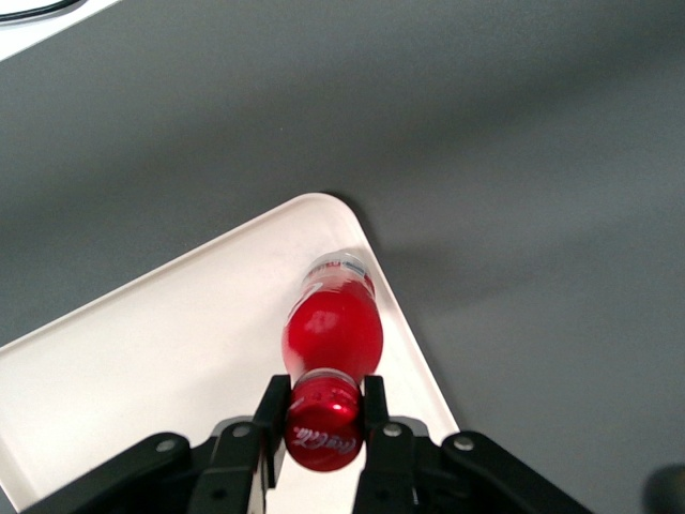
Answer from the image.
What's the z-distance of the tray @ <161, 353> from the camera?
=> Looks like 0.332 metres.
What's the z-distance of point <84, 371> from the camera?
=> Looks like 0.336 metres.
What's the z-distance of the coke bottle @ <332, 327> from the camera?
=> Looks like 0.178 metres.
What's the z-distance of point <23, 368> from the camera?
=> Looks like 0.338 metres.
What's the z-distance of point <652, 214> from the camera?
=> Looks like 0.305 metres.
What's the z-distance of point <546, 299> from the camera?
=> Looks like 0.316 metres.
